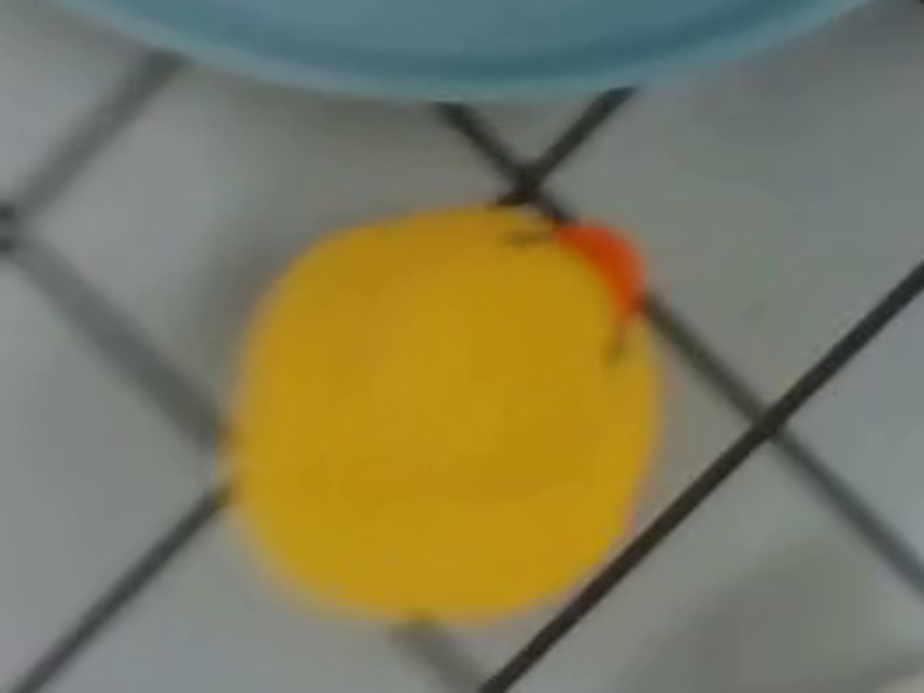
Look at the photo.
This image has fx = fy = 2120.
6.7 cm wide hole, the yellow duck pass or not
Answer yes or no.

yes

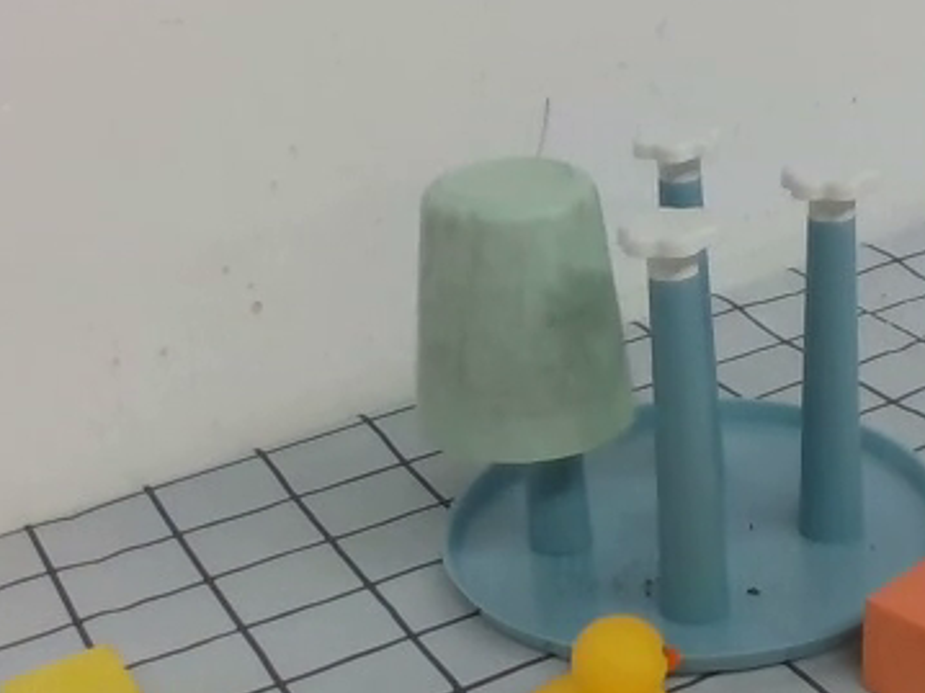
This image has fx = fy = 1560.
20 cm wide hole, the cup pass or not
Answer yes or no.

yes

